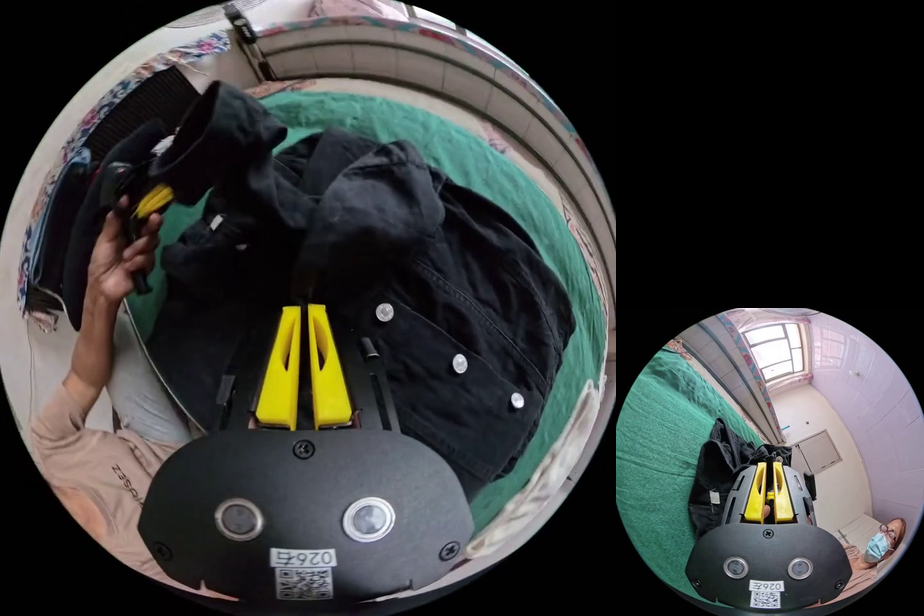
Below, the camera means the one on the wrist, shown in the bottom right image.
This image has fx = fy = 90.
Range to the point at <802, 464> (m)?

~3.041 m

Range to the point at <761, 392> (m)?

~1.185 m

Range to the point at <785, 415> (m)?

~3.350 m

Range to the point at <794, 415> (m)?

~3.263 m

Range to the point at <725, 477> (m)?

~0.248 m

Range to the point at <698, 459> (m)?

~0.187 m

